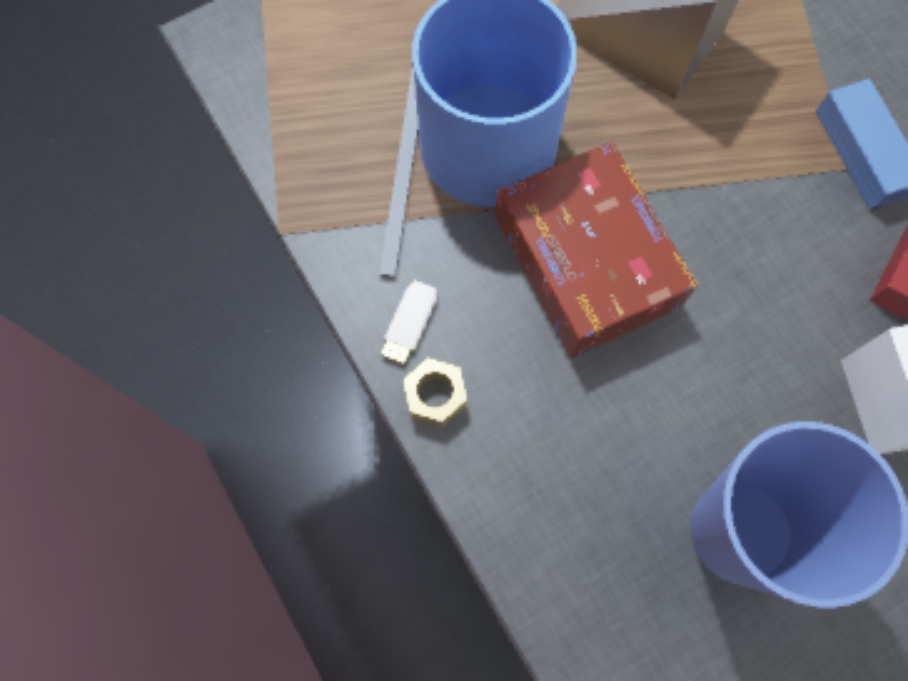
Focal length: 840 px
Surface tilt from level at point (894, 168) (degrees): 0
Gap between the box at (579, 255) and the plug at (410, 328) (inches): 2.1
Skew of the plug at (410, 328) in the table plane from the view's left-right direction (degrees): 68
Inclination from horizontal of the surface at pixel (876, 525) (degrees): 83
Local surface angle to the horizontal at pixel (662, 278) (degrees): 0
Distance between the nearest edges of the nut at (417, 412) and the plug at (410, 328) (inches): 0.4
